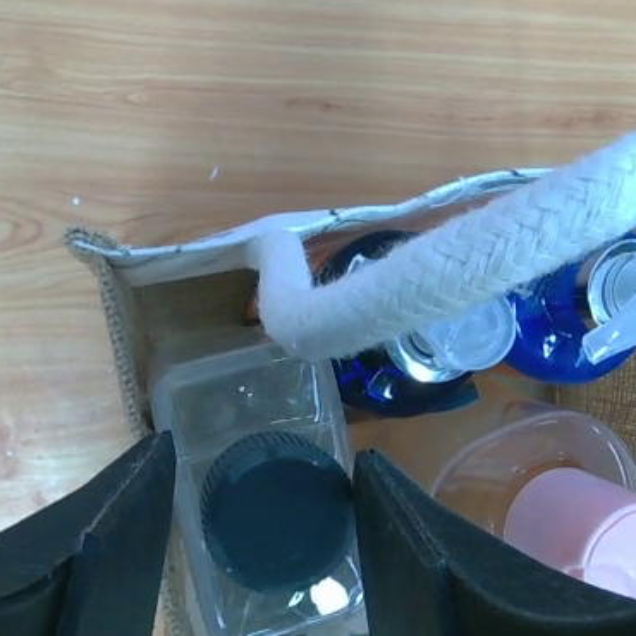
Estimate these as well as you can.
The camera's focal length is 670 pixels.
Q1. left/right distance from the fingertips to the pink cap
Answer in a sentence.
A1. It comes to 69 millimeters to the right.

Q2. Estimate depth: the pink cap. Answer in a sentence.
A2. It's roughly 136 millimeters from the lens.

